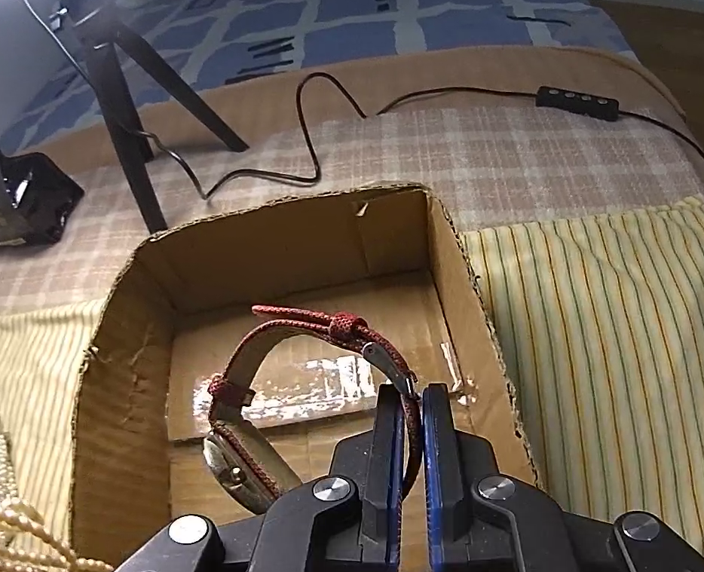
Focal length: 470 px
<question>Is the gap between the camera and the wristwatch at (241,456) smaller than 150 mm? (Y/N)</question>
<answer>Y</answer>
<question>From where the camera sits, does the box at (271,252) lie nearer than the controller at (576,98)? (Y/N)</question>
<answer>Y</answer>
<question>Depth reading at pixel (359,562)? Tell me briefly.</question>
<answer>Depth: 67 mm.</answer>
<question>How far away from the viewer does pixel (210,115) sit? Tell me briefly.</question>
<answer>Depth: 349 mm.</answer>
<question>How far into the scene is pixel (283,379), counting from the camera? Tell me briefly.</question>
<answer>It's about 230 mm away.</answer>
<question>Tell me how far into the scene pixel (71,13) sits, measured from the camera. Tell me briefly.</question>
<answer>That's 234 mm.</answer>
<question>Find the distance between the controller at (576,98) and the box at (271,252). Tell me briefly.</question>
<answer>It comes to 270 mm.</answer>
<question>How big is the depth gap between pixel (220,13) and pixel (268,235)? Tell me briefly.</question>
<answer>Roughly 440 mm.</answer>
